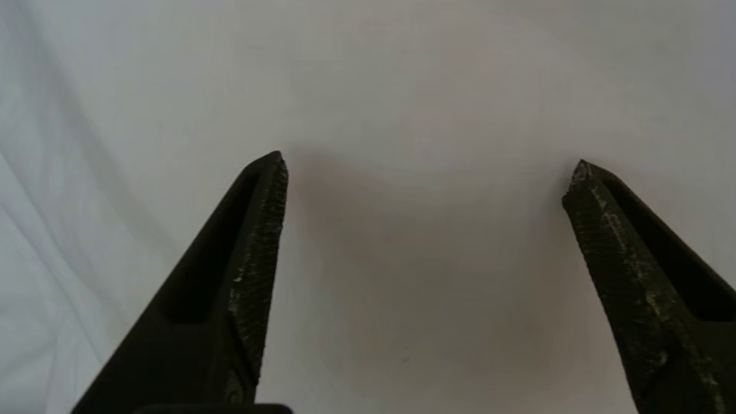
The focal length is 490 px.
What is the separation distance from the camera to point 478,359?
183mm

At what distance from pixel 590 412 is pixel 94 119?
0.226 metres

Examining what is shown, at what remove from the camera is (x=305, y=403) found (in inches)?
7.57

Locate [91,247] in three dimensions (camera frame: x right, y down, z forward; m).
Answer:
(-0.116, 0.017, 0.208)

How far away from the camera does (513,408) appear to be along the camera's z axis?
0.592 feet

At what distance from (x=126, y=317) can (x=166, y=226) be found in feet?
0.139

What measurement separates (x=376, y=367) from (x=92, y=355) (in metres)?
0.121

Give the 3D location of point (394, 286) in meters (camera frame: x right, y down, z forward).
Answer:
(0.010, 0.030, 0.185)

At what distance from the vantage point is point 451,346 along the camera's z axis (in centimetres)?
18.4

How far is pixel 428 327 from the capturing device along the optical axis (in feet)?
0.607

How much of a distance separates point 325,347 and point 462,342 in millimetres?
53

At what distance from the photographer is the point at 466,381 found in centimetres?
18.4

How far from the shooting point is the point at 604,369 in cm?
17.5

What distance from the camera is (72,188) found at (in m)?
0.208

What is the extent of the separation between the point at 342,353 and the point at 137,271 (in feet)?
0.300

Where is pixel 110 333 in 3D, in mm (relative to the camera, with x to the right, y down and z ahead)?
(-107, 52, 207)

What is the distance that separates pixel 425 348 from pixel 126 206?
134 millimetres

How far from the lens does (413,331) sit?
186 millimetres
